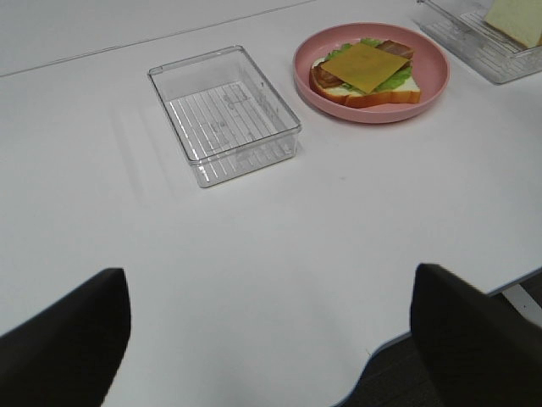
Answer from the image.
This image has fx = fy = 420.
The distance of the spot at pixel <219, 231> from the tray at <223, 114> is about 7.4 inches.
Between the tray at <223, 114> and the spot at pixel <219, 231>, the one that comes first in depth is the spot at pixel <219, 231>.
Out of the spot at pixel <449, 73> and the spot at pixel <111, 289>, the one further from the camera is the spot at pixel <449, 73>.
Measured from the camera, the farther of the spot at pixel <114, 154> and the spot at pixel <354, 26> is the spot at pixel <354, 26>.
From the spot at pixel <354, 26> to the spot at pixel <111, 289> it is 24.2 inches.
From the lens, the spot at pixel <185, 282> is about 15.5 inches away.
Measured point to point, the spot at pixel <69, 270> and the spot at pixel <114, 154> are 6.2 inches apart.
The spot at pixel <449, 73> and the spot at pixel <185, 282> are 16.5 inches apart.
